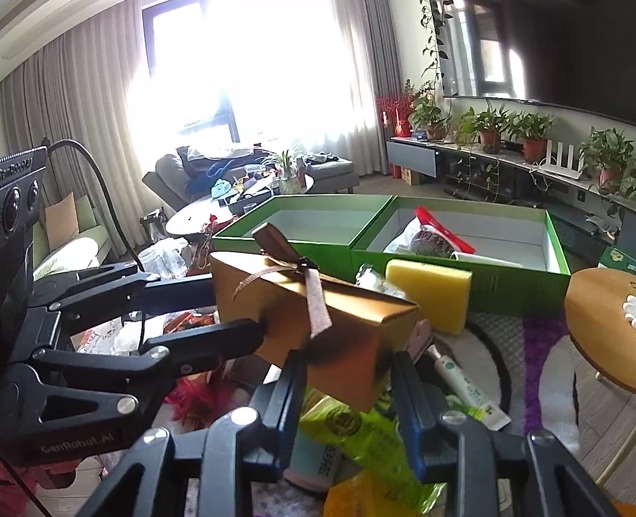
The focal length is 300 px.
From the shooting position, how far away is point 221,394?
0.26 metres

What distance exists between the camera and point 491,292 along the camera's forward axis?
0.31 m

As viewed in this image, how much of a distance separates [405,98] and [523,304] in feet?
7.89

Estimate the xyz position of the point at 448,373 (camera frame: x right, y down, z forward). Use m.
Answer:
(0.121, 0.107, 0.250)

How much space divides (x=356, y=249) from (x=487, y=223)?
252 mm

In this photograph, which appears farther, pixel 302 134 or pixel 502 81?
pixel 302 134

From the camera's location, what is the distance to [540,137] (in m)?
1.20

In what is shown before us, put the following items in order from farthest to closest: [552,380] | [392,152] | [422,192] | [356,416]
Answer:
[392,152] → [422,192] → [552,380] → [356,416]

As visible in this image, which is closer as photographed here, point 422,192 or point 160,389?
point 160,389

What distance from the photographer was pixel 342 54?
2.38 metres

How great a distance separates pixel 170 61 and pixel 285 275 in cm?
292.0

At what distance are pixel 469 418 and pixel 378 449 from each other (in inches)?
4.54

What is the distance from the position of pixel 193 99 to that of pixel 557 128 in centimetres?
275.1

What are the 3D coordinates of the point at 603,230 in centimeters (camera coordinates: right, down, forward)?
(136.8, -17.9, 96.9)

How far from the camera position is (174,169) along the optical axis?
5.635ft

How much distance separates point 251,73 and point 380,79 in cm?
118.3

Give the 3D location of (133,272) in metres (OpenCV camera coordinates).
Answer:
(-0.112, 0.006, 0.159)

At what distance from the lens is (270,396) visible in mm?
86

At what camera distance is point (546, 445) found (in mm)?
48

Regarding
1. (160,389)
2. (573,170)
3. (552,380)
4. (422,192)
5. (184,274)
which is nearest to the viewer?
(160,389)

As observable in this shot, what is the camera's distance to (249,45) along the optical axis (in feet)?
7.22

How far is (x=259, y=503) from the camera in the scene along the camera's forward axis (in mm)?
183

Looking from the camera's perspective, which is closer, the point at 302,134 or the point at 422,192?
the point at 422,192
